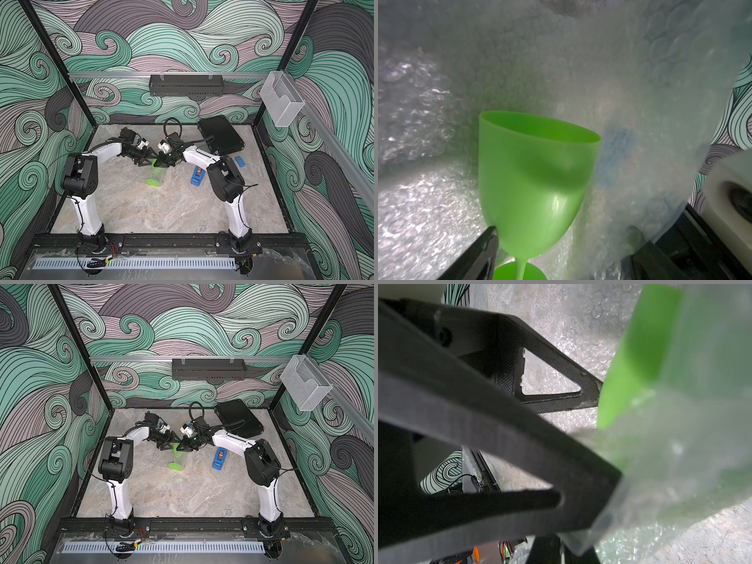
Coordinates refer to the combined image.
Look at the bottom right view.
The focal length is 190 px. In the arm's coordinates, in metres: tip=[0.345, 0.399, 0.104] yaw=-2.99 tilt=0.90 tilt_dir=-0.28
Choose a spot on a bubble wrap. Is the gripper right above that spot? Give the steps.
Bubble wrap: at (578, 539)
Spot straight below the gripper: (646, 456)
Error right in the picture ~ 0.026 m (measured in the arm's xy plane; from this camera angle, the point appears left of the landing spot)
Error up in the picture ~ 0.010 m (measured in the arm's xy plane; from this camera angle, the point appears below the landing spot)
Picture right, in the arm's axes = (cos(yaw), sin(yaw)) = (cos(-2.99), sin(-2.99)) = (-0.989, -0.151)
Picture up, in the arm's axes = (-sin(yaw), cos(yaw)) = (0.151, -0.989)
Move = error right * picture right + error up * picture up = 0.026 * (-0.989, -0.151) + 0.010 * (0.151, -0.989) = (-0.024, -0.014) m
Goal = tip + move = (0.345, 0.399) + (-0.024, -0.014) = (0.321, 0.385) m
Distance to move = sqrt((-0.024)**2 + (-0.014)**2) = 0.028 m
Lined up (within 0.02 m)? 0.028 >= 0.02, so no
